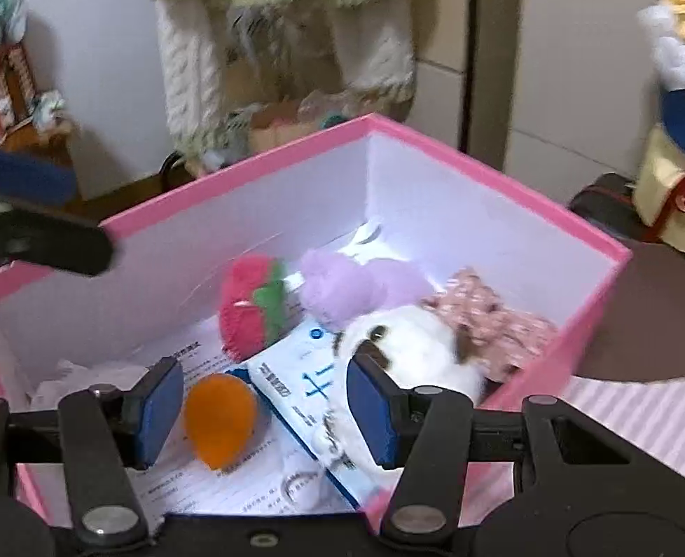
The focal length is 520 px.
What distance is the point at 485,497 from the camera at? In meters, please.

0.257 meters

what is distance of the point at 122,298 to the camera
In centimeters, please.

29.4 centimeters

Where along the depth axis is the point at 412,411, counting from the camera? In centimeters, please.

10.8 centimeters

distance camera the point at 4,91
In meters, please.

0.945 meters

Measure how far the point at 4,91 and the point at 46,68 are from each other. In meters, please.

0.281 meters

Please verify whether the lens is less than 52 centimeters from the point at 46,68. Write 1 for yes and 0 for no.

0

